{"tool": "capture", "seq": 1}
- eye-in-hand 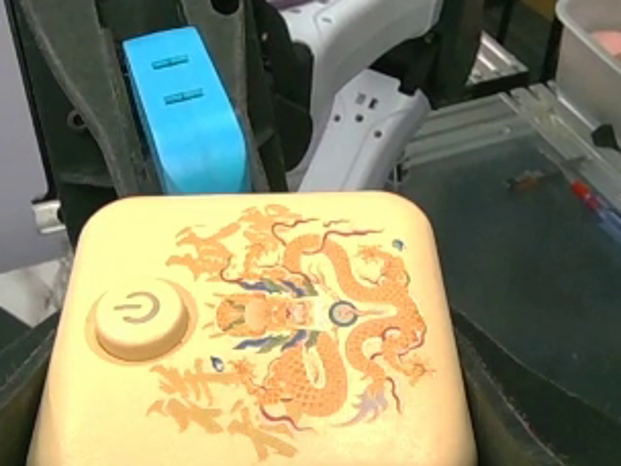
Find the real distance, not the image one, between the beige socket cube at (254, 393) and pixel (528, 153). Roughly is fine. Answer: About 921 mm.
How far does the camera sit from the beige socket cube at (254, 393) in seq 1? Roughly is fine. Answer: About 102 mm.
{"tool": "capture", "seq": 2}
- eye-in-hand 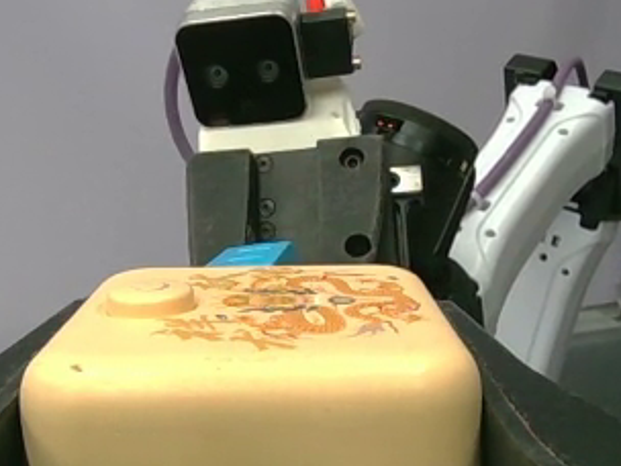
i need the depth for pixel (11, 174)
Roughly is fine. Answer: About 780 mm.
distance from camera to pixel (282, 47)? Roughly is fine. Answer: About 268 mm.
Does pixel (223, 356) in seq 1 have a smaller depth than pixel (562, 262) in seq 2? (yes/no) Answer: Yes.
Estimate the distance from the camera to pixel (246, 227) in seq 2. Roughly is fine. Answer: About 244 mm.
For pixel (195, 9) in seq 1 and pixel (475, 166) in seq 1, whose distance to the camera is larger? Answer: Pixel (475, 166) in seq 1.
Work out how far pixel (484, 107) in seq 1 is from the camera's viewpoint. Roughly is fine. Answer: About 1040 mm.
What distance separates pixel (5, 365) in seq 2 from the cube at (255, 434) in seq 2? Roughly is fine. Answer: About 41 mm.
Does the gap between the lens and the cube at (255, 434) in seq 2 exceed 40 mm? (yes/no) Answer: Yes.
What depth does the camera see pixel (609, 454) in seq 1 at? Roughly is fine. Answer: About 79 mm.
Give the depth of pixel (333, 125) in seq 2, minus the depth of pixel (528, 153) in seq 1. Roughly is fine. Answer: -693 mm.
